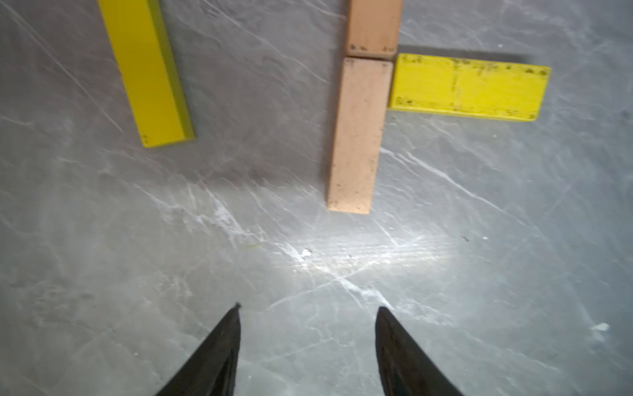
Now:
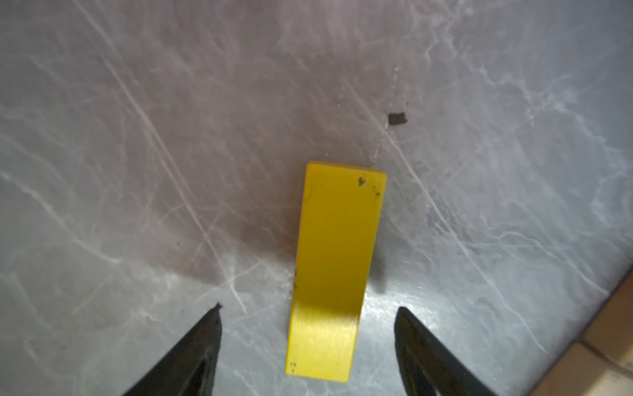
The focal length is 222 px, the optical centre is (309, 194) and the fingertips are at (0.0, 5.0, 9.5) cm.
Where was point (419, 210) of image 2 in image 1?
[194, 3]
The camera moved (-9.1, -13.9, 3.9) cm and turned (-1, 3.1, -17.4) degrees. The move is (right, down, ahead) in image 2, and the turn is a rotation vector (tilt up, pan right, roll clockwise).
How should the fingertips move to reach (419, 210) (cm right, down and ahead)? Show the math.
Same point in image 1: (194, 3)
Lens distortion: small
Without the rotation = (194, 3) rotated by (1, -3.1, 17.4) degrees = (243, -37)
Disparity in y = -37 - 210 = -247 px
Pixels from centre = -37 - 194 = -231 px
Depth = (focal length · move down - pixels from centre · move ahead) / disparity = (222 · (-13.9) - (-231) · 3.9) / (-247) = (-3085.8 - (-900.9)) / (-247) = -2184.9 / (-247) = 8.8 cm
Right of the camera = (x - centre x) · depth / focal length = (419 - 309) · 8.8 / 222 = 4.4 cm
Down from the camera = (y - centre y) · depth / focal length = (210 - 194) · 8.8 / 222 = 0.6 cm
Offset = (right, down, depth) - fingertips = (4.4, 0.6, 8.8) - (0.0, 5.0, 9.5) = (4.4, -4.4, -0.7) cm
Between the fingers? no
